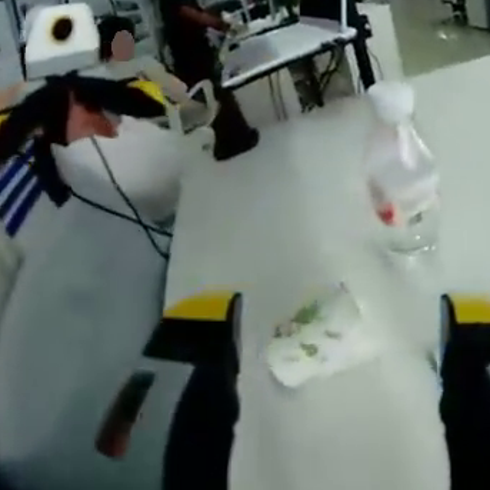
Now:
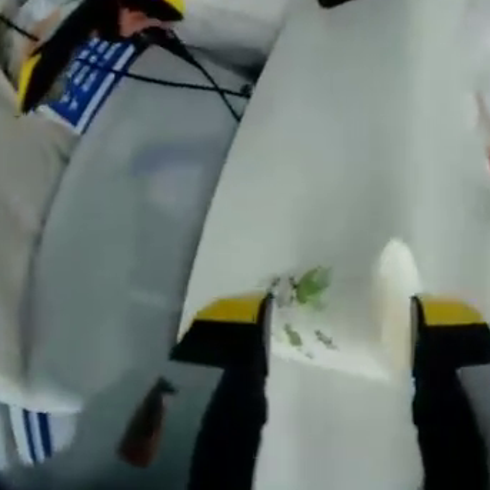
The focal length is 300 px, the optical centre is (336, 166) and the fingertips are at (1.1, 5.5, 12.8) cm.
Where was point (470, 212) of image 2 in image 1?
[367, 255]
